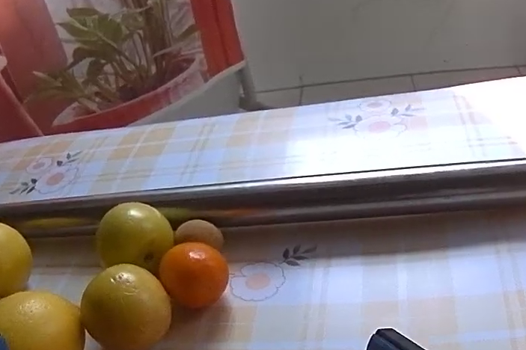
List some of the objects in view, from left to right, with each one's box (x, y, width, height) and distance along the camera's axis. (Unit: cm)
1. green citrus fruit: [97, 203, 77, 70], 31.6 cm
2. small brown fruit: [175, 219, 49, 31], 32.7 cm

